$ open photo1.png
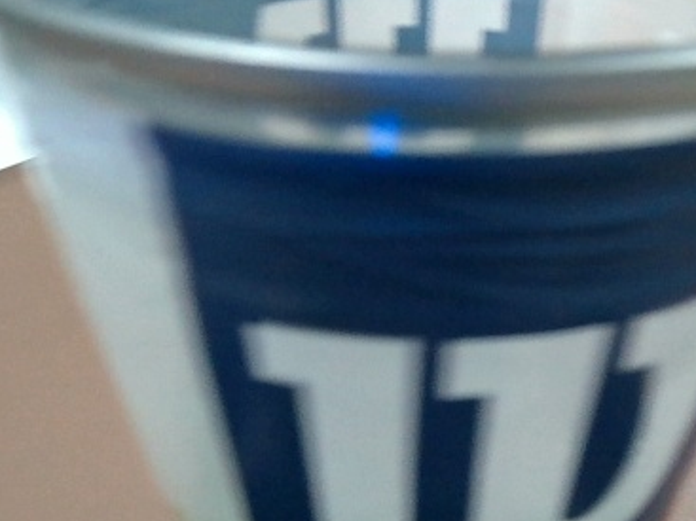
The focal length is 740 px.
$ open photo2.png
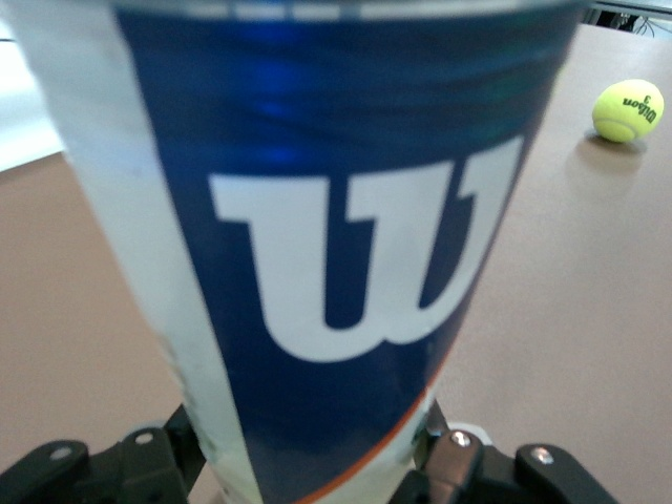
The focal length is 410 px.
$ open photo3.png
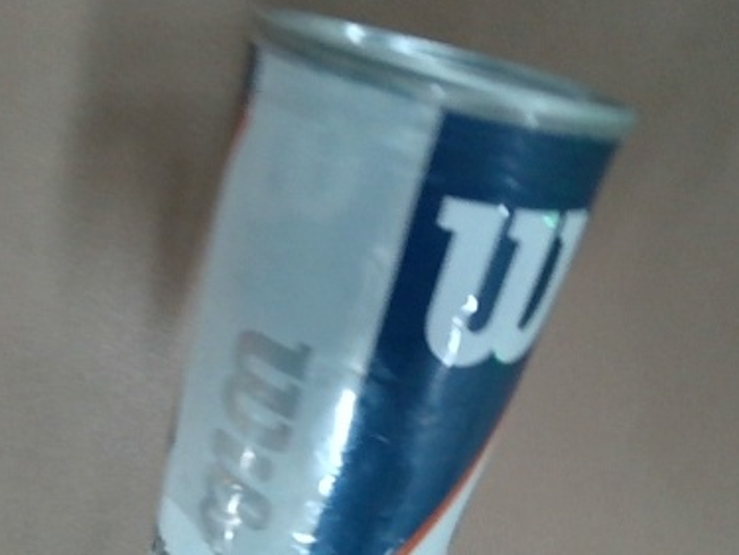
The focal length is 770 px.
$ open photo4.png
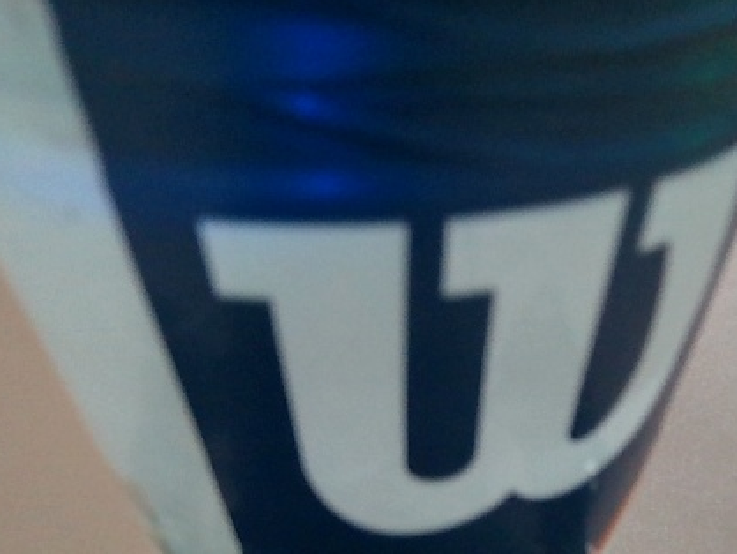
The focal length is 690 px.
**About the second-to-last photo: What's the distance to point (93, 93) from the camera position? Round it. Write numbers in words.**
Nineteen centimetres.

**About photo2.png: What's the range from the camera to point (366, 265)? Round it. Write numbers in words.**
Six centimetres.

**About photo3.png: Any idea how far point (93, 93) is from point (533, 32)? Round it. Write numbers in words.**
Eleven centimetres.

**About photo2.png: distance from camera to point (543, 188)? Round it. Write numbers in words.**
Thirty-nine centimetres.

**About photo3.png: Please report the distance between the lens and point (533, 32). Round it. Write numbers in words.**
Nineteen centimetres.

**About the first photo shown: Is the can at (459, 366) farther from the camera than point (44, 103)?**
No.

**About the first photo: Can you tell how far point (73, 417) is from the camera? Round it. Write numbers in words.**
Thirty centimetres.

